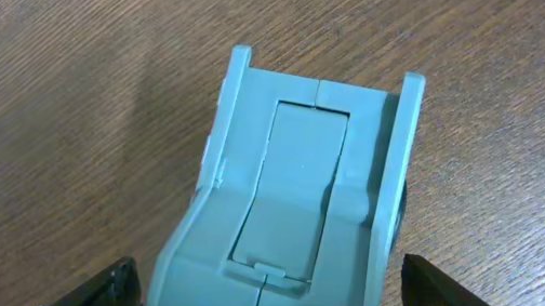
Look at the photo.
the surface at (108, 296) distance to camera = 8.0cm
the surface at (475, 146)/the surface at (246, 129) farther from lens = the surface at (475, 146)
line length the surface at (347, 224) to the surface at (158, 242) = 10.3cm
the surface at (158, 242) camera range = 15.3cm
